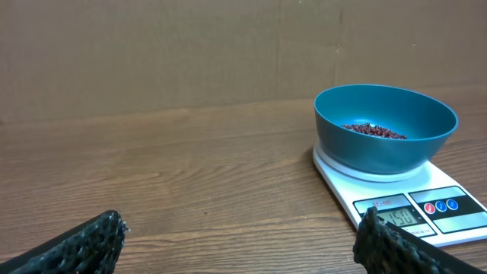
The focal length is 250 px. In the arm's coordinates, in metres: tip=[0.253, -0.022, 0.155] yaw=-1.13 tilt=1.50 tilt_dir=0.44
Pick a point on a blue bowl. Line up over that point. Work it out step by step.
Blue bowl: at (398, 109)
Where the gripper would land: below the image
Offset right in the image ≈ 0.231 m
Offset up in the image ≈ 0.278 m
Image right, in the arm's axes = (cos(yaw), sin(yaw)) = (cos(-1.13), sin(-1.13)) = (0.427, -0.904)
Image up, in the arm's axes = (-sin(yaw), cos(yaw)) = (0.904, 0.427)
Move = offset right * image right + offset up * image up = 0.231 * (0.427, -0.904) + 0.278 * (0.904, 0.427) = (0.350, -0.090) m
Goal = tip + move = (0.253, -0.022) + (0.350, -0.090) = (0.603, -0.112) m
Length of the move = sqrt(0.350^2 + (-0.090)^2) = 0.361 m
Already lined up (within 0.02 m)? 0.361 >= 0.02, so no
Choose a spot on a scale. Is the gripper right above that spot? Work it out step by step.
Scale: at (420, 199)
Where the gripper would land: below the image
Offset right in the image ≈ 0.204 m
Offset up in the image ≈ 0.148 m
Image right, in the arm's axes = (cos(yaw), sin(yaw)) = (cos(-1.13), sin(-1.13)) = (0.427, -0.904)
Image up, in the arm's axes = (-sin(yaw), cos(yaw)) = (0.904, 0.427)
Move = offset right * image right + offset up * image up = 0.204 * (0.427, -0.904) + 0.148 * (0.904, 0.427) = (0.221, -0.121) m
Goal = tip + move = (0.253, -0.022) + (0.221, -0.121) = (0.474, -0.143) m
Length of the move = sqrt(0.221^2 + (-0.121)^2) = 0.252 m
Lined up (within 0.02 m)? 0.252 >= 0.02, so no
